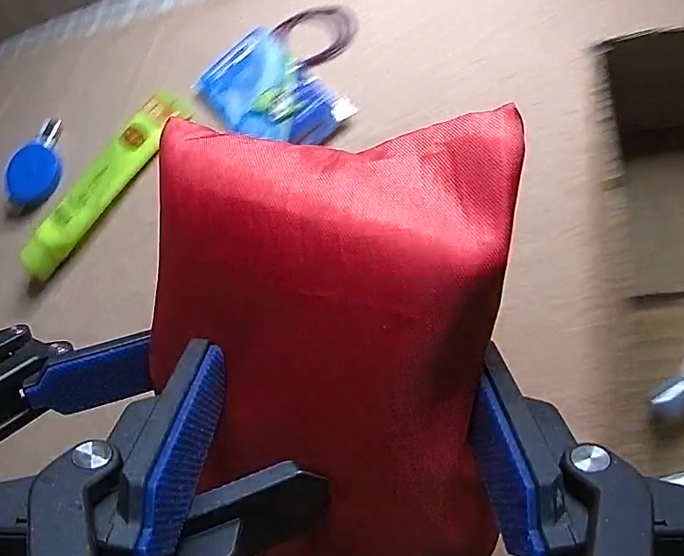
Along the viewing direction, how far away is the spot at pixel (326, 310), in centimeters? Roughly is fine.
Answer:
11 cm
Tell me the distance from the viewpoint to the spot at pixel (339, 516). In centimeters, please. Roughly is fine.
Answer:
11 cm
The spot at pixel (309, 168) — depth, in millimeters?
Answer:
112 mm
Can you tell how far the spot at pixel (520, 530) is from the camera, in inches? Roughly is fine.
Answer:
3 in
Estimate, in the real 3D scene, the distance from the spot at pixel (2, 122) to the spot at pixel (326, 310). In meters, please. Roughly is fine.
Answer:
0.50 m
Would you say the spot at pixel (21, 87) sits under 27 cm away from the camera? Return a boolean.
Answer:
false
